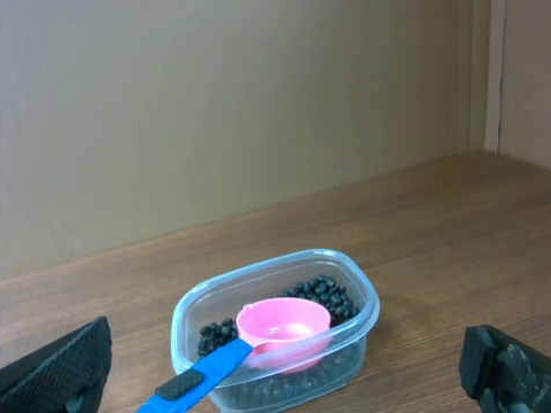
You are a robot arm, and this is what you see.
Tell me the distance from the viewpoint to the spot at pixel (x=548, y=312). I need it in centimeters. Answer in a sentence.
Answer: I'd estimate 31.7 cm.
Tell me the distance from the viewpoint to the spot at pixel (x=231, y=205). I need it in centimeters. Answer in a sentence.
Answer: I'd estimate 63.7 cm.
Tell me the distance from the viewpoint to the spot at pixel (x=219, y=127). I need it in centimeters. Answer in a sentence.
Answer: I'd estimate 58.3 cm.
Tell me the distance from the viewpoint to the spot at pixel (x=504, y=216). I need it in centimeters. Answer in a sentence.
Answer: I'd estimate 47.2 cm.
Tell me the distance from the viewpoint to the spot at pixel (x=458, y=102). I need it in centimeters. Answer in a sentence.
Answer: I'd estimate 65.3 cm.
Tell me the distance from the viewpoint to the spot at pixel (x=310, y=397). I need it in centimeters. Answer in a sentence.
Answer: I'd estimate 28.4 cm.
How far back from the lens is the spot at pixel (x=186, y=174)? I need it in centimeters. Answer in a sentence.
Answer: I'd estimate 60.0 cm.
